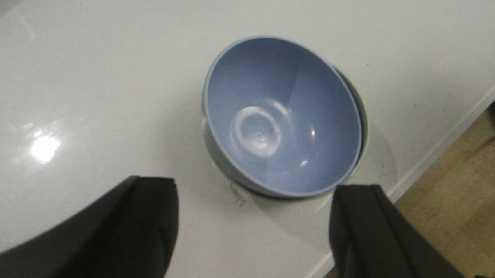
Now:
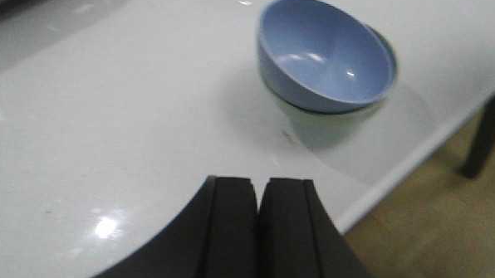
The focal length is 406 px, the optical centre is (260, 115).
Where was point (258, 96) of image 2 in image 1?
[202, 138]
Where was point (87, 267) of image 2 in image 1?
out of view
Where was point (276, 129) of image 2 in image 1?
[224, 184]
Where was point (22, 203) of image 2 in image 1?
out of view
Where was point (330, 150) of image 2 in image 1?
[284, 213]
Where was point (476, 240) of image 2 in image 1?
hidden
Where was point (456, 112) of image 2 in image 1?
[419, 160]
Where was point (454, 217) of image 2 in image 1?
hidden
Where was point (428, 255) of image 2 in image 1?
hidden
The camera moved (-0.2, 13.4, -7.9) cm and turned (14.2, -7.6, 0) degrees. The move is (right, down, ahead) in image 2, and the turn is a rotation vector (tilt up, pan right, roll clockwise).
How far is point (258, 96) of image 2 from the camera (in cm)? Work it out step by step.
Same point in image 1: (202, 138)
Lens distortion: small
With the camera's turn undone = (202, 138) rotated by (-14.2, 7.6, 0) degrees = (255, 242)
Disparity in y = 242 - 96 = 146 px
Pixels from centre = 242 - 115 = 127 px
Depth = (focal length · move down - pixels from centre · move ahead) / disparity = (406 · 13.4 - 127 · (-7.9)) / 146 = (5440.4 - (-1003.3)) / 146 = 6443.7 / 146 = 44.1 cm
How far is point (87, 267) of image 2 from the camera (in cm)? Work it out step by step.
Same point in image 1: out of view, so can't triangulate
Depth ≈ 34.4 cm
